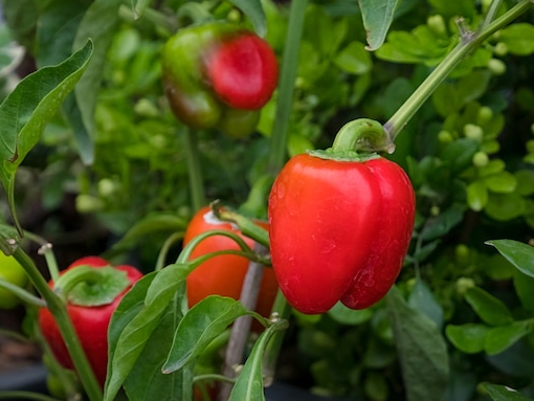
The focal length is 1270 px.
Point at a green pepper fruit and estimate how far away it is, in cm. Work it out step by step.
Position in the image: (218, 76)
Edge pixels: (165, 43), (263, 105)
Size in the image = sqrt((263 - 165)^2 + (105 - 43)^2) = 116 px
True size ≈ 6.6 cm
Distance = focal length * true size / size in the image = 1270 * 6.6 / 116 = 72.3 cm
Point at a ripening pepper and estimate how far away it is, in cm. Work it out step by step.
Position in the image: (339, 229)
Edge pixels: (306, 313), (369, 158)
Size in the image = sqrt((369 - 306)^2 + (313 - 158)^2) = 167 px
True size ≈ 7.7 cm
Distance = focal length * true size / size in the image = 1270 * 7.7 / 167 = 58.6 cm
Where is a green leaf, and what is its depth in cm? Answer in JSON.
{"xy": [102, 37], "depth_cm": 72.2}
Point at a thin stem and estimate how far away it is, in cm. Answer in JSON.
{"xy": [289, 72], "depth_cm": 74.0}
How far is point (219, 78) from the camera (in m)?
0.718
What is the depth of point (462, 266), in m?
0.771
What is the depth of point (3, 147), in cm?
60.3
